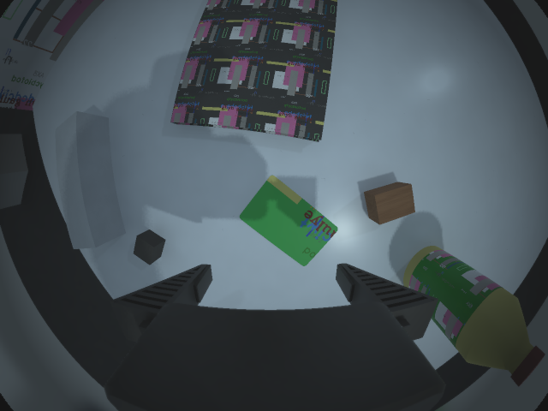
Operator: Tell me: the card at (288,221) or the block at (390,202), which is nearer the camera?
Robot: The block
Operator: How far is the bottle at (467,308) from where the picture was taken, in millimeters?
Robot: 99mm
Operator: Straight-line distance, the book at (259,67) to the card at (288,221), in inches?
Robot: 6.0in
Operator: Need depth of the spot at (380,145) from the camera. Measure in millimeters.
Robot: 183mm
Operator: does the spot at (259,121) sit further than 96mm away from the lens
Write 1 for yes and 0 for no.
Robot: 1
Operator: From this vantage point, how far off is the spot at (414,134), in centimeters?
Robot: 17.7cm
